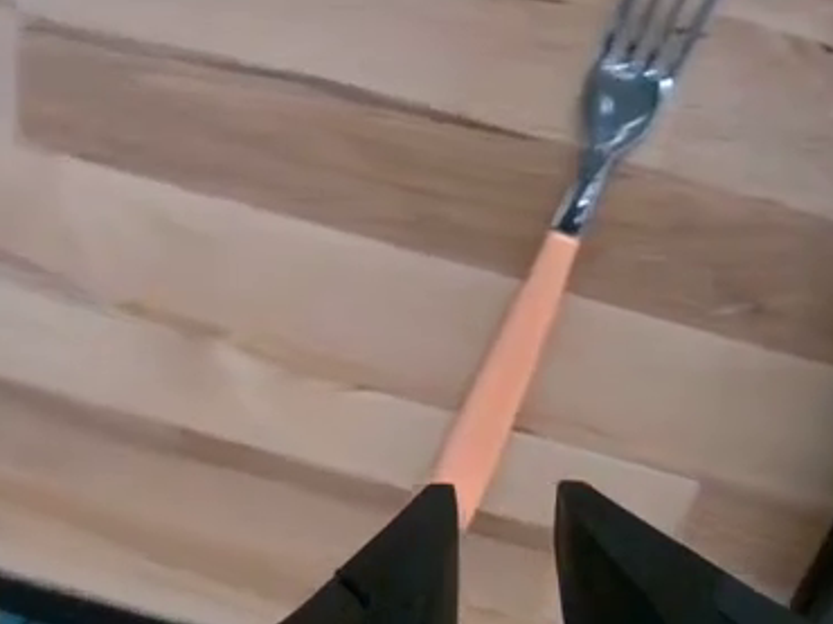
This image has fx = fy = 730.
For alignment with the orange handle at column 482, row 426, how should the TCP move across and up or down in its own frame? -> Right 0.3 centimeters, down 5.1 centimeters.
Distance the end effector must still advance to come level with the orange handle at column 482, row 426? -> 14.8 centimeters.
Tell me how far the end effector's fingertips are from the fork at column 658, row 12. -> 16.7 centimeters.
